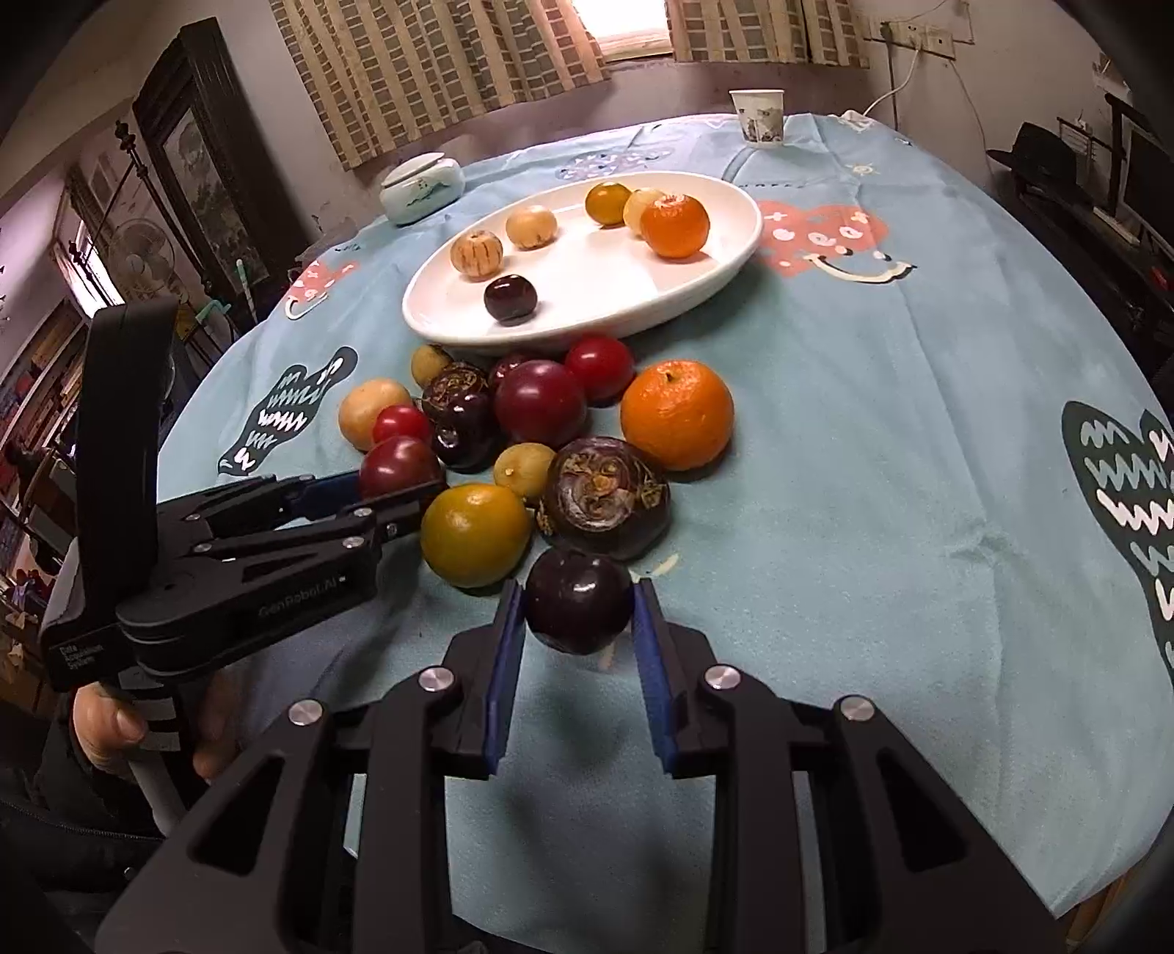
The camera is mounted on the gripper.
<question>If a robot correctly reported which side of the yellow fruit at (475, 531) the paper cup is on, what did it report, right or left?</question>
<answer>Right</answer>
<question>Because of the paper cup, which side of the frame is the risky lane, right or left?</question>
<answer>Right</answer>
<question>With y growing downward, would a filter keeping objects whose y is greater than the y of the yellow fruit at (475, 531) keep the paper cup?</question>
<answer>No</answer>
<question>If a torch held at the camera lights two identical objects, which ends up lit more weakly, the dark round fruit at (577, 594) or the paper cup?</question>
<answer>The paper cup</answer>
<question>Reading the image line by line, starting at the top like a page of text, which of the yellow fruit at (475, 531) or the paper cup comes later?</question>
<answer>The yellow fruit</answer>
<question>If an editor dragged the two together until they overlapped, respecting occlusion by depth, which of the paper cup or the yellow fruit at (475, 531) would stay fully visible?</question>
<answer>The yellow fruit</answer>
